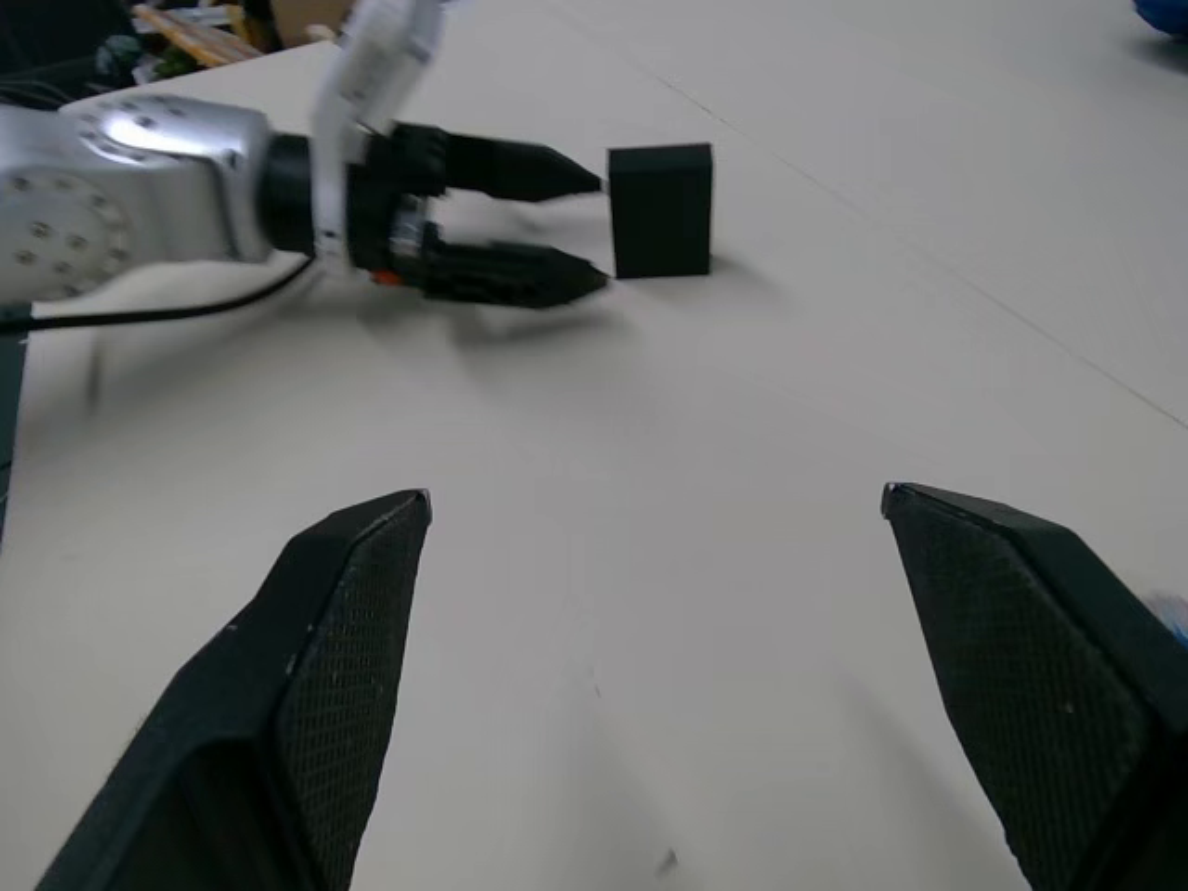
**Question:** Could you tell me the width of the box at (659, 212)?
**Answer:** 42 mm

**Question:** Could you estimate how far the box at (659, 212) is from the camera?
**Answer:** 312 mm

